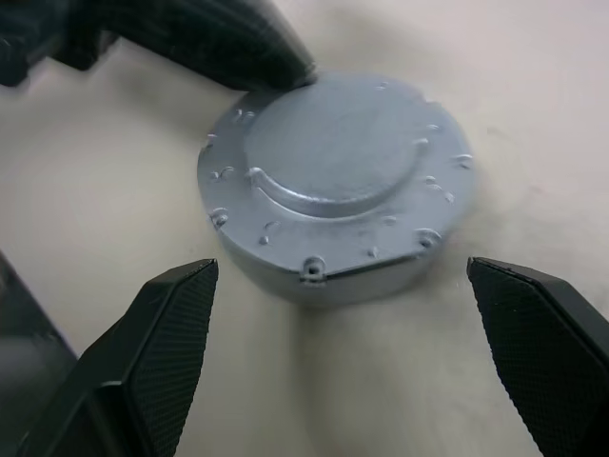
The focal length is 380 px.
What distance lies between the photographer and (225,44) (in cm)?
11.8

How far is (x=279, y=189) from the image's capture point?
11.5 centimetres

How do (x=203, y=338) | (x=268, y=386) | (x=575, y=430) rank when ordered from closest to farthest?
(x=575, y=430)
(x=203, y=338)
(x=268, y=386)

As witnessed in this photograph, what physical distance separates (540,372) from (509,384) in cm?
1.2

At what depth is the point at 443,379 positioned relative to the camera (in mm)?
117

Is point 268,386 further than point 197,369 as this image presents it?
Yes

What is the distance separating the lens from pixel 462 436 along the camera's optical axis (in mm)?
108

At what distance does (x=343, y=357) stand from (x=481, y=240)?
68 millimetres

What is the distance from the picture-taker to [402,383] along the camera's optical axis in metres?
0.117

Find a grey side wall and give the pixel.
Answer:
(381, 276)

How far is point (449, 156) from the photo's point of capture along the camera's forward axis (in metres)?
0.121

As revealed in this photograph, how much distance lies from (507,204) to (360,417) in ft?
0.323

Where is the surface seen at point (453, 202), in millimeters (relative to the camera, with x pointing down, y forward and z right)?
(-8, 113, 46)

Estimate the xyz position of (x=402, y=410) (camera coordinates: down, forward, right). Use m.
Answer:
(0.055, 0.114, 0.031)

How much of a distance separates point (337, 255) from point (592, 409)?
0.205 ft

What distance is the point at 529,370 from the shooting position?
0.240 feet

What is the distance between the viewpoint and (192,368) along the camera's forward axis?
79 millimetres

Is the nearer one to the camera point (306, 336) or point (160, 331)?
point (160, 331)
